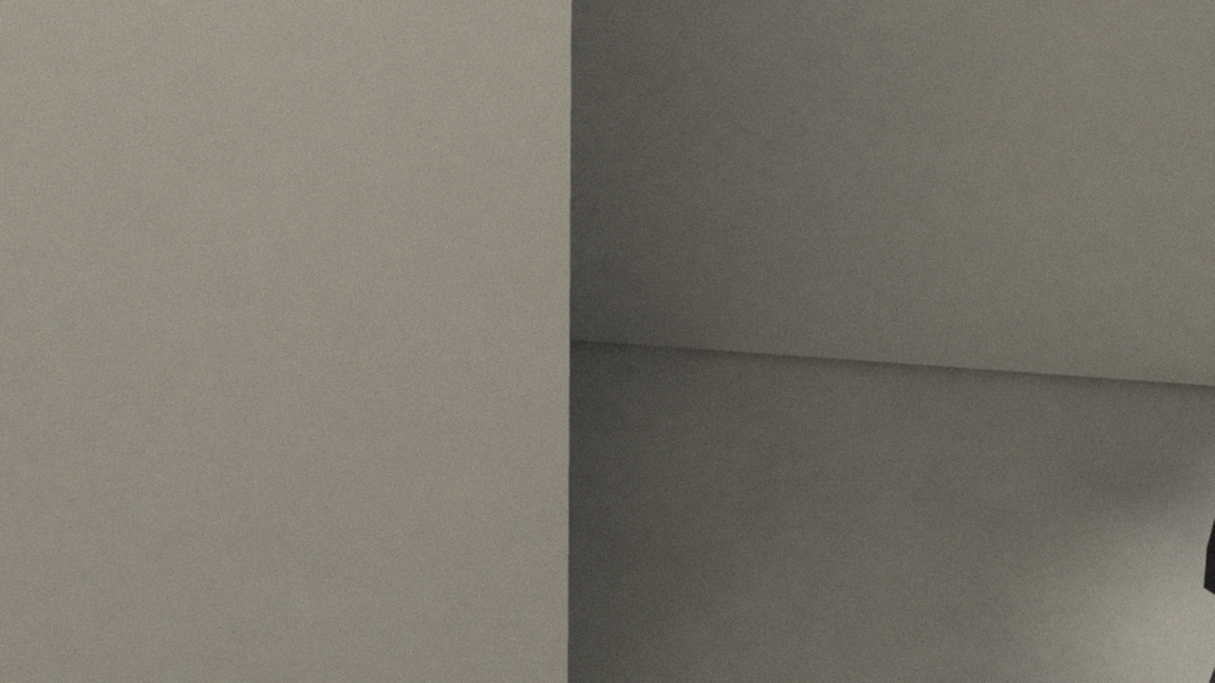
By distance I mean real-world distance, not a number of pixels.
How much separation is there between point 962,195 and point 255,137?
1.742 ft

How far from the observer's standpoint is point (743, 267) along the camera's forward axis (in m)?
1.65

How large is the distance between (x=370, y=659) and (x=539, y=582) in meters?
0.07

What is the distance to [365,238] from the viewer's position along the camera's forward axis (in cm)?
117.3

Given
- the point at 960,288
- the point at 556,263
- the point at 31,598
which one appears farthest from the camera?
the point at 960,288

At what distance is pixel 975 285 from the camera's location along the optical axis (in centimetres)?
164.4

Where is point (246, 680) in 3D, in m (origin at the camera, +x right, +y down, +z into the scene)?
(-0.125, 0.118, 1.328)

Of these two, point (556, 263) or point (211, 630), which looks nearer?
point (556, 263)

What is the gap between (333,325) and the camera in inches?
47.27

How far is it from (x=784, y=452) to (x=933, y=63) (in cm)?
19.6

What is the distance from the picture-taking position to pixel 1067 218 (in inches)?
63.41

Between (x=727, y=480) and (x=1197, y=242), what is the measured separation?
0.22m

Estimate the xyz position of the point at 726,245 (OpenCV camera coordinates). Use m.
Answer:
(0.051, -0.041, 1.640)

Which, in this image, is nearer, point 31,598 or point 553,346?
point 553,346

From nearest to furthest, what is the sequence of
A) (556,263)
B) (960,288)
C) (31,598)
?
1. (556,263)
2. (31,598)
3. (960,288)

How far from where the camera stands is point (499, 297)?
1.20 metres

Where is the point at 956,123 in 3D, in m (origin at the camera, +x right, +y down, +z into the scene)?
(0.144, -0.090, 1.577)

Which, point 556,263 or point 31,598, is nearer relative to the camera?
point 556,263

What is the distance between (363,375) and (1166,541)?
514mm

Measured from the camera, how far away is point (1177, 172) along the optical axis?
1.59 meters

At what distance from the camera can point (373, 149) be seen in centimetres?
114.6

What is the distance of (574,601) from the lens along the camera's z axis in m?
1.59

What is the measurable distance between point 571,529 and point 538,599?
1.038ft
